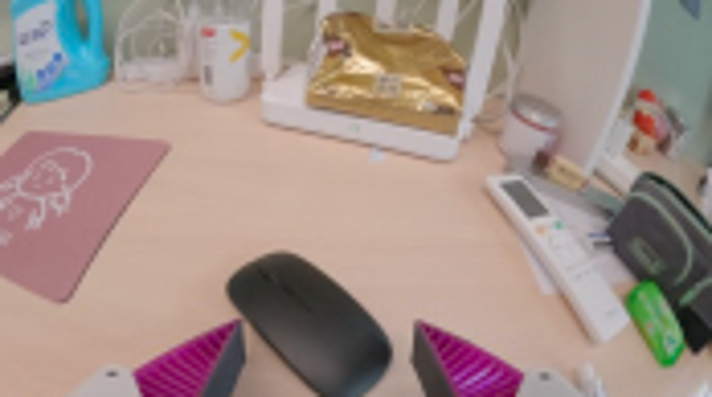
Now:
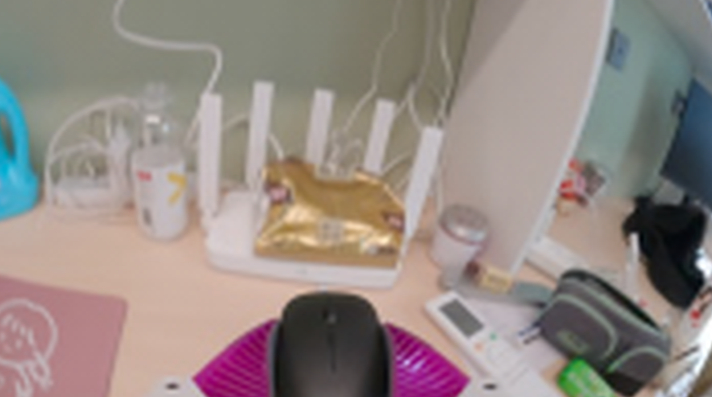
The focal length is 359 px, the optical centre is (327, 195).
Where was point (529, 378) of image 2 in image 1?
[596, 279]
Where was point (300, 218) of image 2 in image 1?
[357, 70]
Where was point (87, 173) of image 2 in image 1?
[159, 53]
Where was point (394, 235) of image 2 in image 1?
[455, 93]
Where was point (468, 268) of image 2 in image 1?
[537, 158]
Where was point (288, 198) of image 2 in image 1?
[345, 50]
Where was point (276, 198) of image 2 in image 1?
[333, 49]
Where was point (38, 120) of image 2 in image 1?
[115, 9]
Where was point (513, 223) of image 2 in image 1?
[587, 116]
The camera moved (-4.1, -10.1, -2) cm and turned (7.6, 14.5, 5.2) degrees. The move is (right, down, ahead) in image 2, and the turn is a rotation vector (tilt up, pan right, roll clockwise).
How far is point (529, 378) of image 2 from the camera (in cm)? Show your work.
Match in image 1: (596, 279)
Lens distortion: too large to triangulate
Estimated depth ≈ 28.6 cm
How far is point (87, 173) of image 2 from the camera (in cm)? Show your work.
Match in image 1: (159, 53)
Lens distortion: too large to triangulate
Estimated depth ≈ 45.9 cm
